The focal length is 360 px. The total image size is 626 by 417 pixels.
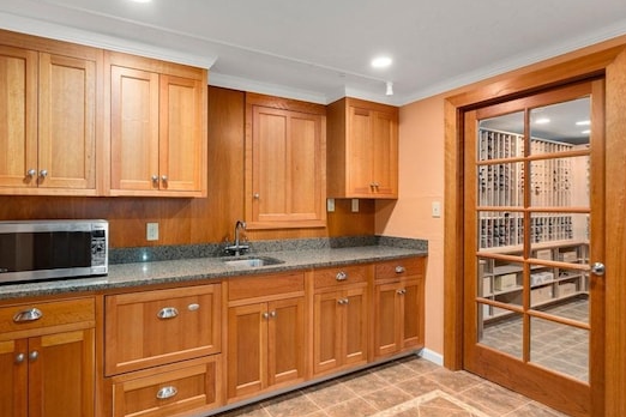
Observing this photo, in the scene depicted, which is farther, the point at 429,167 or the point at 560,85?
the point at 429,167

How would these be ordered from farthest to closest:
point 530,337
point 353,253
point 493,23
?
1. point 353,253
2. point 530,337
3. point 493,23

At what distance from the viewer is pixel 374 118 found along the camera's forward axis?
10.7 feet

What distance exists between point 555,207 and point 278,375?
213cm

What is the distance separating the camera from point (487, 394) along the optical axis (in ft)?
8.36

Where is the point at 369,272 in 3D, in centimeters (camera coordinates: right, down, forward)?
(44, 50, 283)

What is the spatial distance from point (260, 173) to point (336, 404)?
5.94ft

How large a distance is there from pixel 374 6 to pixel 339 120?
133 cm

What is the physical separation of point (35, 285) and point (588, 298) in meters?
3.10

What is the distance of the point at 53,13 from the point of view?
1.84 m

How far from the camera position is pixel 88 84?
203cm

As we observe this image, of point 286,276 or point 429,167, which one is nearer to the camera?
point 286,276

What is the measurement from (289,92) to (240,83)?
448 mm

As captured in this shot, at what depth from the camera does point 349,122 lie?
3117 mm

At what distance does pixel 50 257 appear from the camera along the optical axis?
1.85 metres

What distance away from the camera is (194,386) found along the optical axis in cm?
209

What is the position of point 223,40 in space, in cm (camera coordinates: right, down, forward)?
(-55, -102, 218)

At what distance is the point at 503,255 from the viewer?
2.70m

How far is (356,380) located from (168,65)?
8.53 feet

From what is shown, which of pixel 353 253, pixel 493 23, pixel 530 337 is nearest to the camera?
pixel 493 23

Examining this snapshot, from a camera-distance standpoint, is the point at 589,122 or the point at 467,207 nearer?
the point at 589,122

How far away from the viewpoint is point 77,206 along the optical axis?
2264 mm

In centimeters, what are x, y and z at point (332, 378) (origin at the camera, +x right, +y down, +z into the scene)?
(15, 130, 274)
